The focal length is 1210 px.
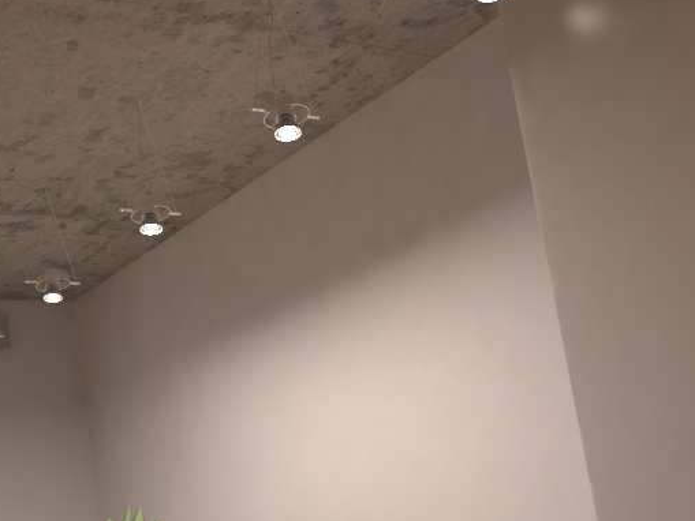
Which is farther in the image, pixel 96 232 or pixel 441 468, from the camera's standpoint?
pixel 96 232

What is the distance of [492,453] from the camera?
3895mm

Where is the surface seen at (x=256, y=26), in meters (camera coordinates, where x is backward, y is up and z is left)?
(-3.76, 0.72, 0.28)

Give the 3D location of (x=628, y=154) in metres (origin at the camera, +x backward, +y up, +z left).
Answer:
(-2.61, 0.22, -0.59)

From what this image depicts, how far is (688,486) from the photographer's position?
2446 millimetres

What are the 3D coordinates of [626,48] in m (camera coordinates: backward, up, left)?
(-2.64, 0.45, -0.59)

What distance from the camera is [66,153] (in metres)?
4.48

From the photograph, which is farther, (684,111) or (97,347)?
(97,347)

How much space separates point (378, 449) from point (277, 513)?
724 mm

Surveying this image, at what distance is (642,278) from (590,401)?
0.98ft

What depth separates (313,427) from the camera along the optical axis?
4.68 m

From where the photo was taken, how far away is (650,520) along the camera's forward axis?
99.0 inches

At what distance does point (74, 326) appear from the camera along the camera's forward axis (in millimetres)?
6414

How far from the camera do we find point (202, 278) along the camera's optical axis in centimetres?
539

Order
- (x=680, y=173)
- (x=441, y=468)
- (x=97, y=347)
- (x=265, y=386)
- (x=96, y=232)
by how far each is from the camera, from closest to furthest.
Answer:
1. (x=680, y=173)
2. (x=441, y=468)
3. (x=265, y=386)
4. (x=96, y=232)
5. (x=97, y=347)

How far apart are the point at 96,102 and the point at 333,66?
2.67ft

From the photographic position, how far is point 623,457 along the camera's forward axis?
258 cm

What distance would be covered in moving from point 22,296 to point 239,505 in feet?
6.19

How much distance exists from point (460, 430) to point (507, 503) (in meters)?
0.31

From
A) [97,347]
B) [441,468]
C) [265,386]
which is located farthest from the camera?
[97,347]

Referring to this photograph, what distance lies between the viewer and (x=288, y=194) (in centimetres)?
487

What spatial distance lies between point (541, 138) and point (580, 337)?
0.47 m

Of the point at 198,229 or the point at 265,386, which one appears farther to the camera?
the point at 198,229
